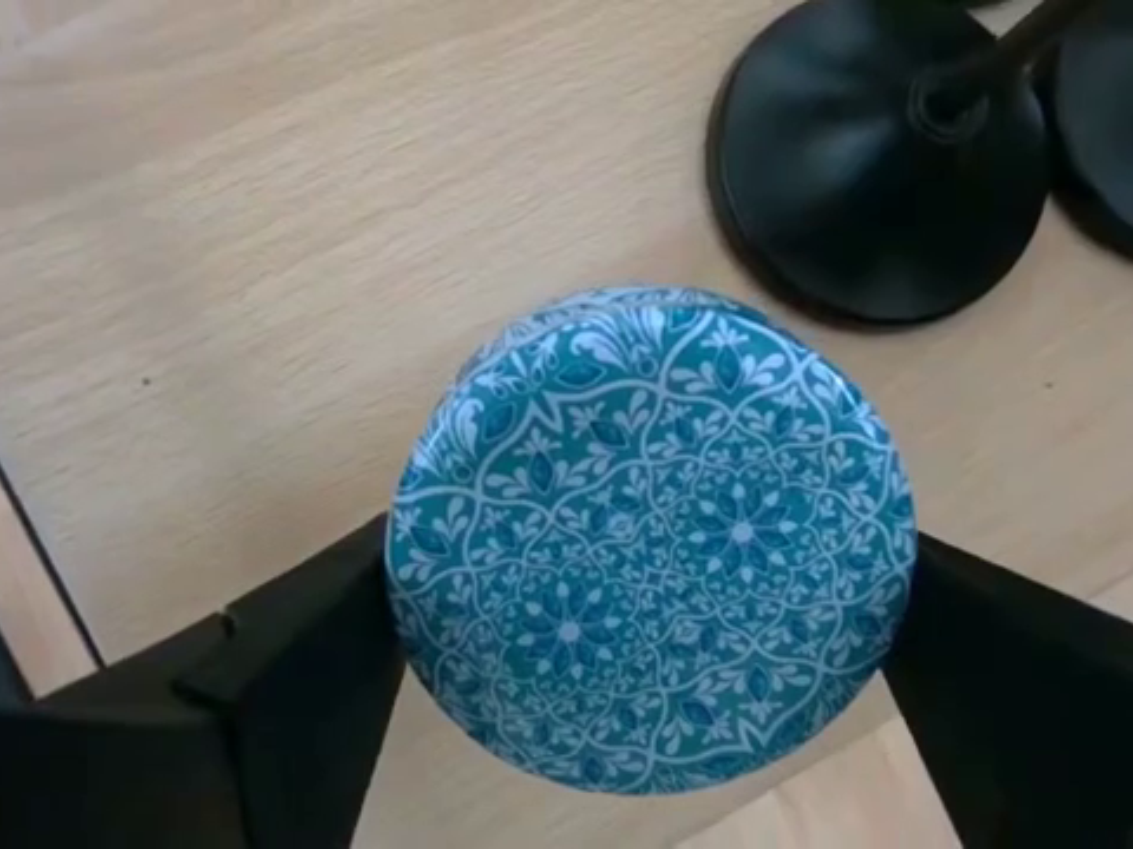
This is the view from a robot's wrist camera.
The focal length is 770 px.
Query: Find the distance between the blue patterned tin and the camera.
Result: ~81 mm
Query: Before I pick it up, is the blue patterned tin wider than 20 mm?
Result: yes
